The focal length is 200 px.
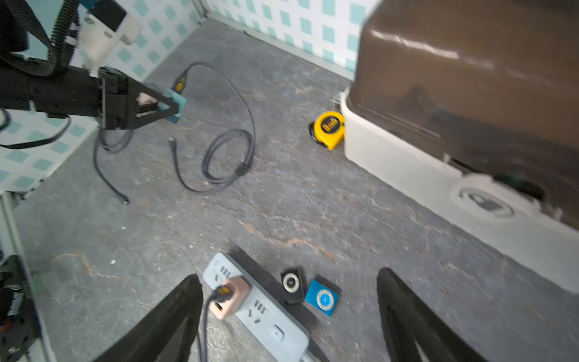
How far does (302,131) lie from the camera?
39.6 centimetres

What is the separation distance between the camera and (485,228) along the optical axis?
0.235 metres

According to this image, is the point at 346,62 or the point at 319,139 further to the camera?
the point at 346,62

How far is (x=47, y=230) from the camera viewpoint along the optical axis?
1.490 ft

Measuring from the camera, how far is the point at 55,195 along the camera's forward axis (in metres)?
0.488

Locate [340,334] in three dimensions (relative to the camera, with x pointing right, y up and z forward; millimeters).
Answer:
(75, -200, 274)

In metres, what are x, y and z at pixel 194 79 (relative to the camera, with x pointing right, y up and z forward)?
(-0.233, 0.231, 0.522)

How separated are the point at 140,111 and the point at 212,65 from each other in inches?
11.41

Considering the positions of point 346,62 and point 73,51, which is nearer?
point 73,51

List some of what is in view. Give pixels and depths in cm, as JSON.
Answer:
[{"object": "grey power strip", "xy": [269, 325], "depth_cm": 27.2}, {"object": "pink charger", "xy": [231, 295], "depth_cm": 25.0}]

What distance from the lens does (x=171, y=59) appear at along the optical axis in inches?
22.57

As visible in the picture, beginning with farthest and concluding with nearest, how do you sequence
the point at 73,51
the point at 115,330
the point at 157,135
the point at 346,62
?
the point at 157,135 → the point at 346,62 → the point at 115,330 → the point at 73,51

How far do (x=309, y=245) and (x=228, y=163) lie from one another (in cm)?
21.6

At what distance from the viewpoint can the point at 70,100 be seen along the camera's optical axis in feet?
0.802

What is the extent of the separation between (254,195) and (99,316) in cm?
33.6

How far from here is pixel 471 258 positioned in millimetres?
270

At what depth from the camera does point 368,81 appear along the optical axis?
193 mm

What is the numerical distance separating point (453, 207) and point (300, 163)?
0.736 feet
